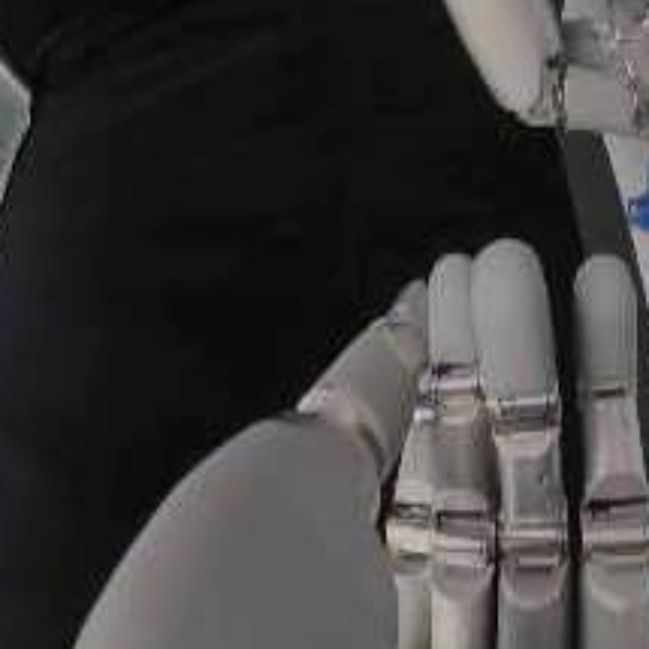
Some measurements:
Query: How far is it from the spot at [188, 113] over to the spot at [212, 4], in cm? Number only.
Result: 37.0
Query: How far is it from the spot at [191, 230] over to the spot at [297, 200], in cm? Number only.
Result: 21.0
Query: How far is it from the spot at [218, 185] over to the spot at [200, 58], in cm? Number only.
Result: 39.1
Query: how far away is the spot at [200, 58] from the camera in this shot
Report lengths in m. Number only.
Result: 0.972
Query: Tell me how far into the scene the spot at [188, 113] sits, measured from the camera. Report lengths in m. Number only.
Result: 0.909
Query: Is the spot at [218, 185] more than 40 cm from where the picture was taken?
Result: Yes
